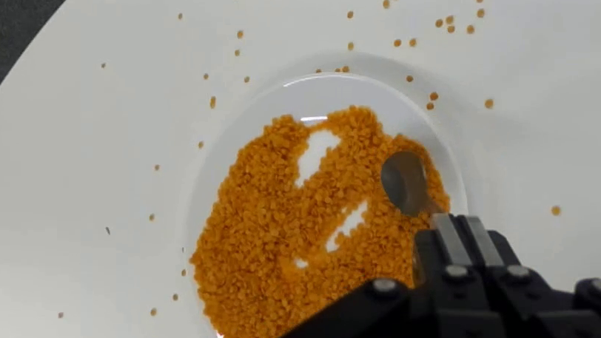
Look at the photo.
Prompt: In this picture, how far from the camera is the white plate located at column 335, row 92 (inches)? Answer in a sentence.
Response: The white plate located at column 335, row 92 sits 12.7 inches from the camera.

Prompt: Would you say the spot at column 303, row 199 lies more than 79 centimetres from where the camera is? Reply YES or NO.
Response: NO

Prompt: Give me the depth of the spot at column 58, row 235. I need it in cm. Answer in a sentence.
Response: The z-distance from the camera to the spot at column 58, row 235 is 44.2 centimetres.

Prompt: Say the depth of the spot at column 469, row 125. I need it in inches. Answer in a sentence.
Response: Along the camera's viewing axis, the spot at column 469, row 125 is 10.8 inches out.

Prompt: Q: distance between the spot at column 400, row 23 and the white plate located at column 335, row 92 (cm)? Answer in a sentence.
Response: Taking depth into account, the spot at column 400, row 23 and the white plate located at column 335, row 92 are 5.8 centimetres apart.

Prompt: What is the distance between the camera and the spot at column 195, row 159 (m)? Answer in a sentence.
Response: The camera is separated from the spot at column 195, row 159 by 0.378 metres.

